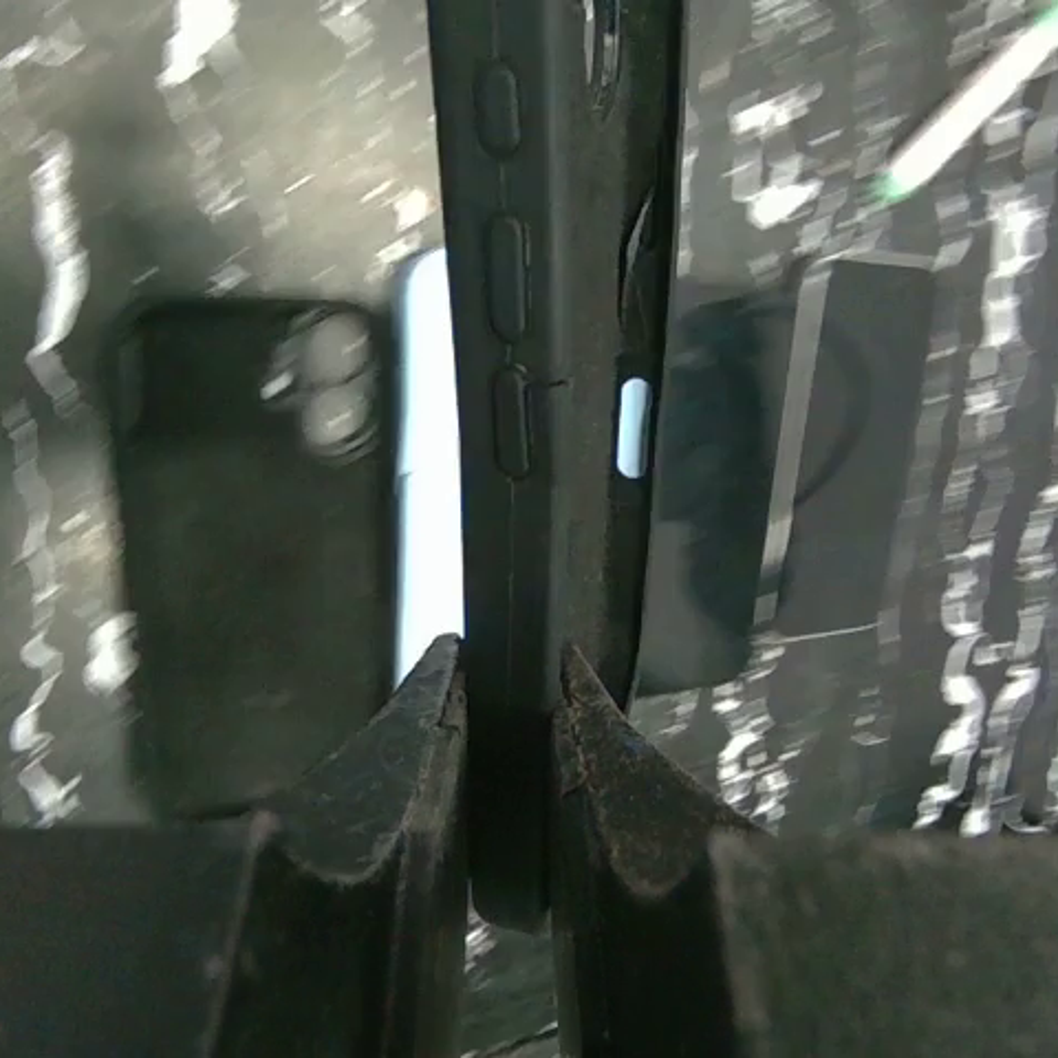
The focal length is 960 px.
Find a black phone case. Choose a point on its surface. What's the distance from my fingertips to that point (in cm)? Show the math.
Where the fingertips would meet: pixel (507, 651), depth ≈ 14.9 cm
Black phone case: pixel (256, 516), depth ≈ 26.3 cm
Ahead = object depth - fingertip depth = 26.3 - 14.9 = 11.4 cm
Right of the fingertips ≈ -7.1 cm
Down from the fingertips ≈ -2.4 cm
Total distance = √(ahead² + right² + down²) = √(11.4² + (-7.1)² + (-2.4)²) = 13.6 cm
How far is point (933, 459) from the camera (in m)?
0.400
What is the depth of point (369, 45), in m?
0.249
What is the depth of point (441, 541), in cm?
29.0
